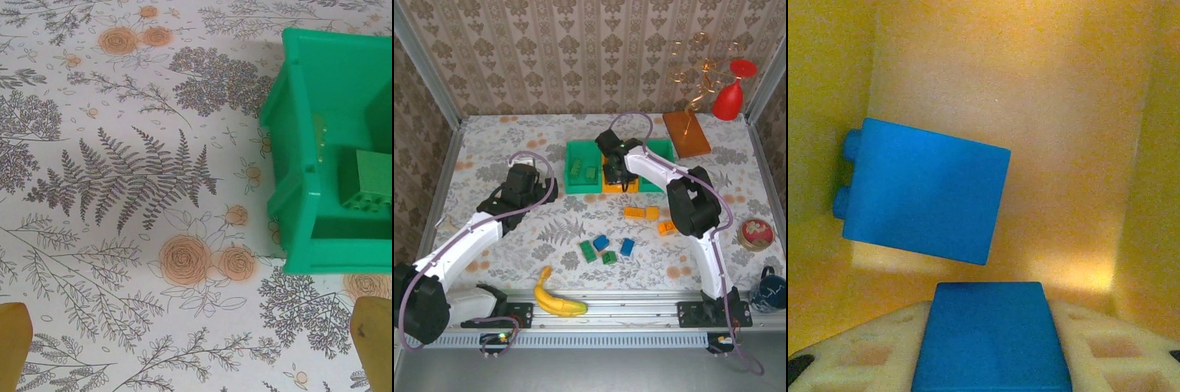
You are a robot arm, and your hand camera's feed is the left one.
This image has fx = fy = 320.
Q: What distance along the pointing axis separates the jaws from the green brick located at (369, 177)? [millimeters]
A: 167 millimeters
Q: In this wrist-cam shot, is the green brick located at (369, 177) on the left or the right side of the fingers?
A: right
